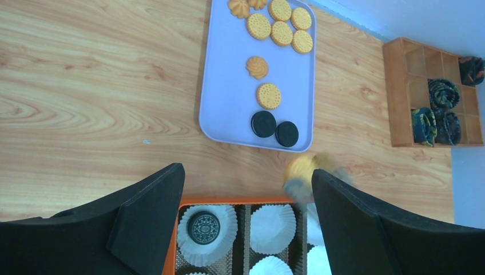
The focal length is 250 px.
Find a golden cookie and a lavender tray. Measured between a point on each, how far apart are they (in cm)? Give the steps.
Golden cookie: at (268, 94), depth ≈ 43.8 cm
Lavender tray: at (229, 106), depth ≈ 41.2 cm
Offset across the image ≈ 7.1 cm
Depth offset = 43.8 - 41.2 = 2.6 cm
Distance = sqrt(offset across the image^2 + depth offset^2) = sqrt(7.1^2 + 2.6^2) = 7.6 cm
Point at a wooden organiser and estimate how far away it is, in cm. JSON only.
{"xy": [416, 62], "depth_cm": 62.8}
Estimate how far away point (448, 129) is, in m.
0.597
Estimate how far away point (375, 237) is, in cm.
7.4
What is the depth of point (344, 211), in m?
0.098
